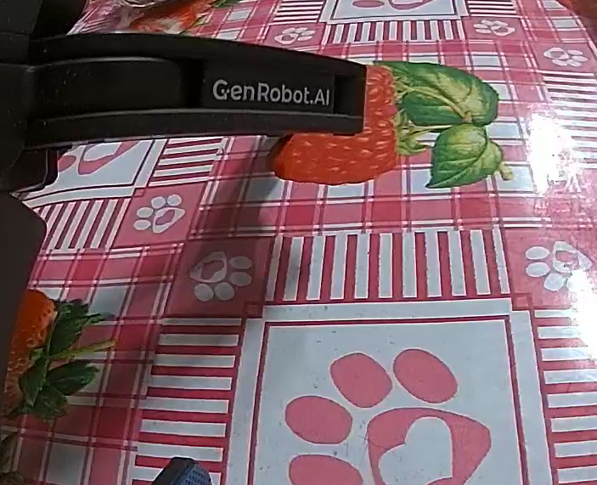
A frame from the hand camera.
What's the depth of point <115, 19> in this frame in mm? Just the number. 316
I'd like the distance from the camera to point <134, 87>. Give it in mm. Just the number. 82
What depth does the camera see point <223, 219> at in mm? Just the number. 167
